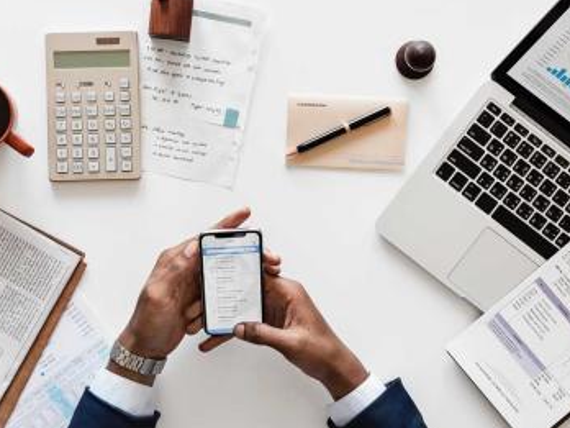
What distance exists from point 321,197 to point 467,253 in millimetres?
207

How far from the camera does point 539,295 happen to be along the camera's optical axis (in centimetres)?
100

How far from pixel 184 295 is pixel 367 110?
0.35 m

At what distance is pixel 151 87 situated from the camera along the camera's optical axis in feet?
3.28

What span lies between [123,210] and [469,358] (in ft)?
1.66

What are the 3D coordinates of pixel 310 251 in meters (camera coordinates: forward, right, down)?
(1.02, 0.03, 0.05)

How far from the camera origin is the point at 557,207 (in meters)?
0.99

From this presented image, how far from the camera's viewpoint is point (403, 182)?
1.02 metres

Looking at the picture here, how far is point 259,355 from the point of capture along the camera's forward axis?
3.31ft

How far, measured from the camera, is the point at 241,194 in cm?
101

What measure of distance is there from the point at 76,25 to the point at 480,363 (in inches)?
27.9

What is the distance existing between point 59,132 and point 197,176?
0.19 m

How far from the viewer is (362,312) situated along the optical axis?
1019 mm

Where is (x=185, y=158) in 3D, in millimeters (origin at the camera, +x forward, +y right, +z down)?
(1005, -135, -76)

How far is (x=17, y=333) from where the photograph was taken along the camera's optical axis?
99cm

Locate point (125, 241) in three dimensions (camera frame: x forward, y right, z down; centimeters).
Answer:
(100, -22, 4)

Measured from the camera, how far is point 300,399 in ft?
3.31

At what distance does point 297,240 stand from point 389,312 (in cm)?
16
